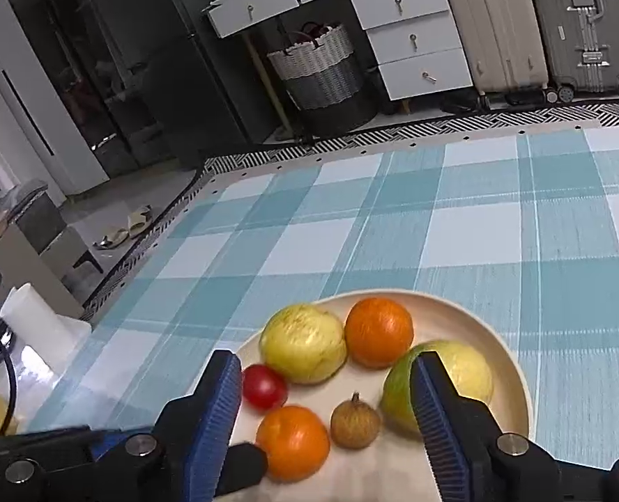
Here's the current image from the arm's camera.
[INFO] lens-to-spot at pixel (65, 5) distance: 1.91 m
[INFO] more distant: the spot at pixel (603, 473) or the spot at pixel (544, 385): The spot at pixel (544, 385)
[INFO] closest to lens, the spot at pixel (47, 41) or the spot at pixel (34, 182): The spot at pixel (34, 182)
[INFO] the spot at pixel (113, 100) range from camera: 2.32 m
